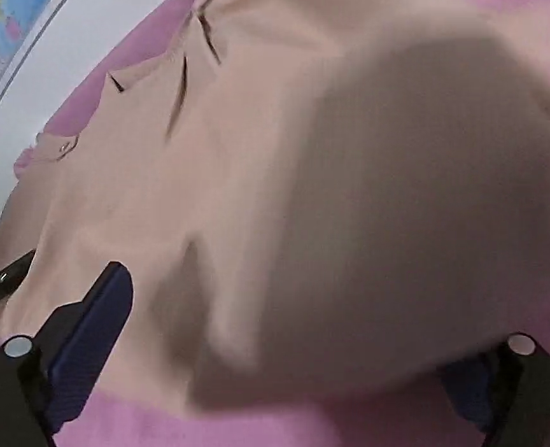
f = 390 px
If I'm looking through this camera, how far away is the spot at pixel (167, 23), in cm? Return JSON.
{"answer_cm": 38.6}
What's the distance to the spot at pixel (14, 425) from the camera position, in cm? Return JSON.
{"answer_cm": 5.1}
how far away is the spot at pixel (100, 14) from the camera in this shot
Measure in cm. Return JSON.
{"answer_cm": 39.2}
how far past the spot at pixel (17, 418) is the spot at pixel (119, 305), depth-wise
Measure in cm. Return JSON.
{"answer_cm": 4.7}
